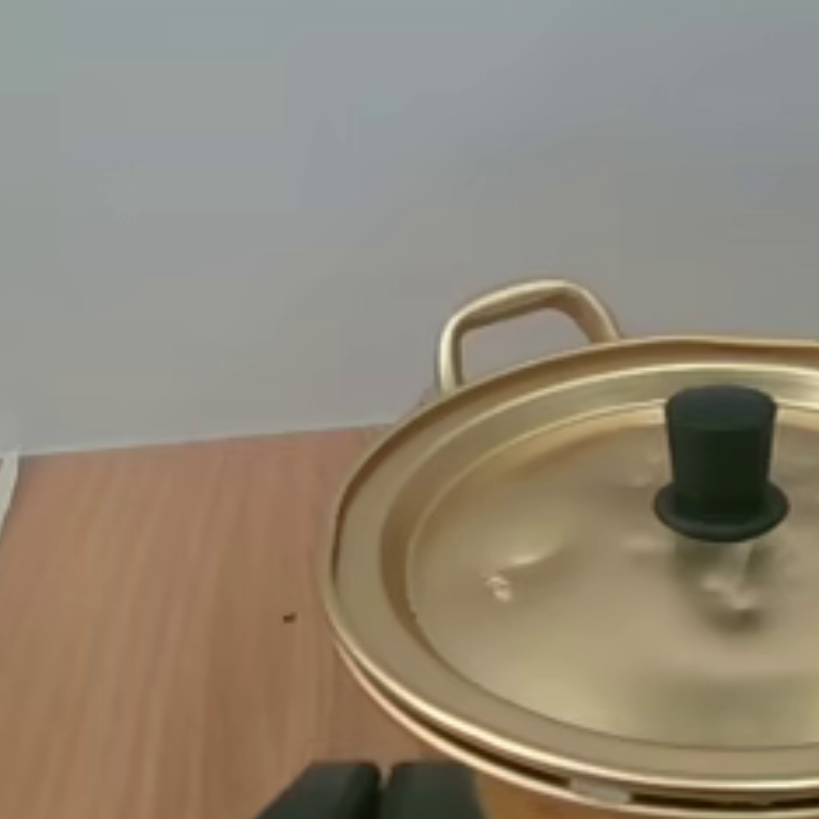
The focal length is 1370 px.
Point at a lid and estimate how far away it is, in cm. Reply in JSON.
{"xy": [712, 572], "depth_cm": 26.8}
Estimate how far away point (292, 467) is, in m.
0.473
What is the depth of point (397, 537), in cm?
29.9
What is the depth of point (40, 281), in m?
0.461
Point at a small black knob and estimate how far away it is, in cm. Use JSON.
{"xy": [722, 495], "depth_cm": 27.5}
